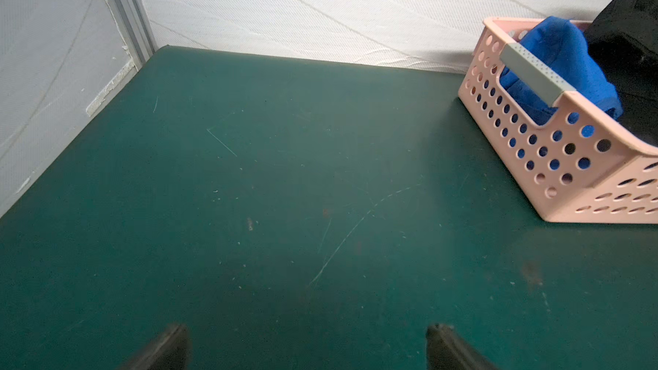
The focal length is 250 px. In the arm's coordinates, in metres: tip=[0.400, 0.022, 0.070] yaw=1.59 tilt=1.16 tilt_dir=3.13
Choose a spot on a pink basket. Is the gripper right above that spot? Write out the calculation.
Pink basket: at (586, 172)
Spot straight below the gripper: (301, 363)
Offset right in the image ≈ 0.196 m
Offset up in the image ≈ 0.098 m
Image right, in the arm's axes = (cos(yaw), sin(yaw)) = (cos(1.59), sin(1.59)) = (-0.019, 1.000)
Image up, in the arm's axes = (-sin(yaw), cos(yaw)) = (-1.000, -0.019)
Move = offset right × image right + offset up × image up = 0.196 × (-0.019, 1.000) + 0.098 × (-1.000, -0.019) = (-0.102, 0.194) m
Target = tip + move = (0.400, 0.022) + (-0.102, 0.194) = (0.298, 0.216) m
Distance to move = √((-0.102)² + 0.194²) = 0.219 m
Lined up (within 0.02 m)? 0.219 ≥ 0.02, so no
